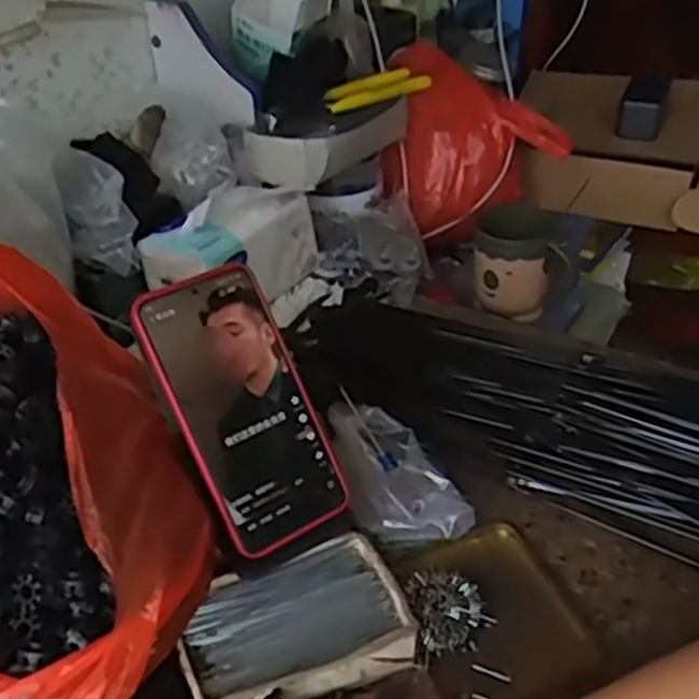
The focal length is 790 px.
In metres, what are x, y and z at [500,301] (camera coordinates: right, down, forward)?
(0.162, -0.051, 0.845)

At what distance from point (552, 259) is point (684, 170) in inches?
11.04

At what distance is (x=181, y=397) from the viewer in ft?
1.480

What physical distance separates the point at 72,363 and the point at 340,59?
55.5 centimetres

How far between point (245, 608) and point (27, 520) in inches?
5.39

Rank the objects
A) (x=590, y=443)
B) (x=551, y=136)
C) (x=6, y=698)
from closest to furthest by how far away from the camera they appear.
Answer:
1. (x=6, y=698)
2. (x=590, y=443)
3. (x=551, y=136)

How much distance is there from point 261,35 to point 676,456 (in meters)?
0.633

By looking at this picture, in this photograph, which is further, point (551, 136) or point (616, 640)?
point (551, 136)

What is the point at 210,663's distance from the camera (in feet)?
1.438

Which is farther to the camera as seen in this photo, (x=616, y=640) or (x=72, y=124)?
(x=72, y=124)

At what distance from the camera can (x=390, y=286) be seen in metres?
0.805

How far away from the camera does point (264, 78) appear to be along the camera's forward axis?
887 mm

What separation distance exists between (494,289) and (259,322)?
1.347 feet

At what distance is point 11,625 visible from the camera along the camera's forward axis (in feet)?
1.313

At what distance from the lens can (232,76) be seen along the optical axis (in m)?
0.816

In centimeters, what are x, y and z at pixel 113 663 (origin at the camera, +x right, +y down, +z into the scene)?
(-11.1, 14.7, 36.6)

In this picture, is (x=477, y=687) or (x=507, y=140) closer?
(x=477, y=687)

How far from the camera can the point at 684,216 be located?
3.184ft

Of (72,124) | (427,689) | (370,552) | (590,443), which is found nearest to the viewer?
(427,689)

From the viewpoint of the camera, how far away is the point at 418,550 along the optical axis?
52.0 centimetres

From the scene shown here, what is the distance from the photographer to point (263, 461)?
465mm

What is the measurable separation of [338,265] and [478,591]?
16.04 inches

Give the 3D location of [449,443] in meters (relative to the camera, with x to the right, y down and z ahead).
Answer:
(0.076, 0.072, 0.596)
